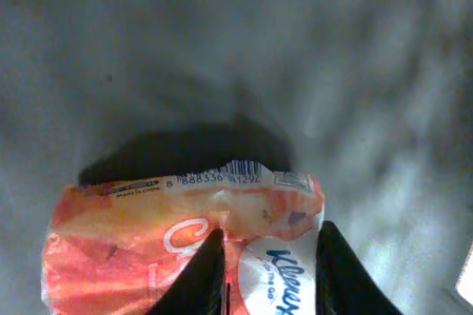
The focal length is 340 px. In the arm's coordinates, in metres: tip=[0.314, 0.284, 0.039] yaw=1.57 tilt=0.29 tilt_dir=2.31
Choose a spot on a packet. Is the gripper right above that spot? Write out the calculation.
Packet: at (131, 225)
Spot straight below the gripper: (261, 247)
Gap right in the picture ≈ -0.033 m
Gap up in the picture ≈ 0.011 m
Picture right, in the arm's axes = (cos(yaw), sin(yaw)) = (cos(1.57), sin(1.57)) = (0.001, 1.000)
Picture up, in the arm's axes = (-sin(yaw), cos(yaw)) = (-1.000, 0.001)
Move = gap right × picture right + gap up × picture up = -0.033 × (0.001, 1.000) + 0.011 × (-1.000, 0.001) = (-0.011, -0.033) m
Goal = tip + move = (0.314, 0.284) + (-0.011, -0.033) = (0.303, 0.251) m
Length of the move = √((-0.011)² + (-0.033)²) = 0.035 m
Lined up (within 0.02 m)? 0.035 ≥ 0.02, so no
